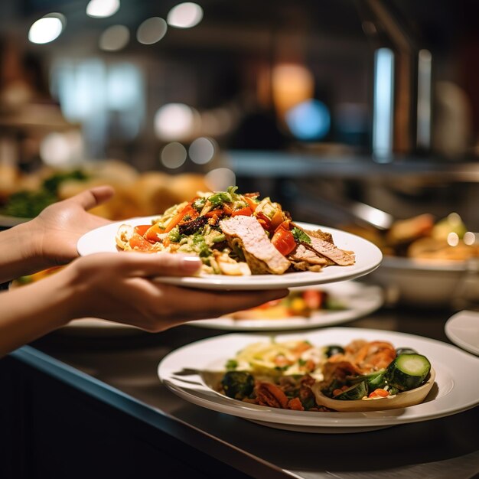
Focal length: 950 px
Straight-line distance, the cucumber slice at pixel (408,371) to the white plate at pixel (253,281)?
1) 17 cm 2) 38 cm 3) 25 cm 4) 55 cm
1) 17 cm
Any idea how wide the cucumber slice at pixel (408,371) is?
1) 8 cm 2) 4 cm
2) 4 cm
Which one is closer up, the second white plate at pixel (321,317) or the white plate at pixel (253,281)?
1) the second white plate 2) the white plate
2) the white plate
